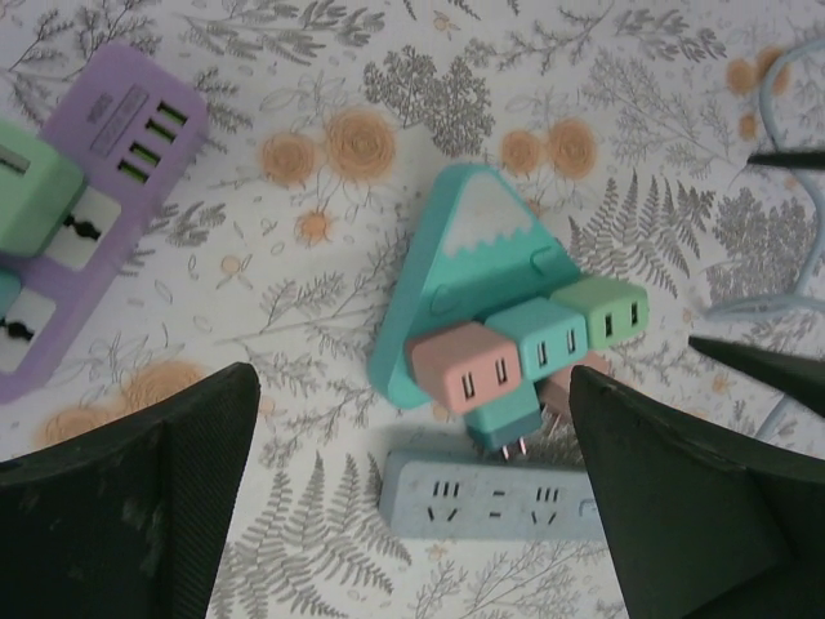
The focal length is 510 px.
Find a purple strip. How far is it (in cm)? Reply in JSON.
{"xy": [116, 194], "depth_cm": 21.7}
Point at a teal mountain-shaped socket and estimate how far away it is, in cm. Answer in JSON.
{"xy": [480, 252], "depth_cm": 26.7}
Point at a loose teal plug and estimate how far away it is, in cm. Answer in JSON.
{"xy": [509, 426], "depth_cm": 29.9}
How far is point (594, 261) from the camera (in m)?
0.350
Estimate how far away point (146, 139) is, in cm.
22.0
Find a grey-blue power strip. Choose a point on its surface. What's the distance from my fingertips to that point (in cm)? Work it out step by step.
Where the fingertips would meet: at (411, 374), depth ≈ 14.9 cm
Grey-blue power strip: at (496, 495), depth ≈ 29.7 cm
Ahead = object depth - fingertip depth = 29.7 - 14.9 = 14.8 cm
Right of the fingertips ≈ 5.1 cm
Down from the fingertips ≈ 9.1 cm
Distance = √(ahead² + right² + down²) = √(14.8² + 5.1² + 9.1²) = 18.1 cm
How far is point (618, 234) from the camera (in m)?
0.356
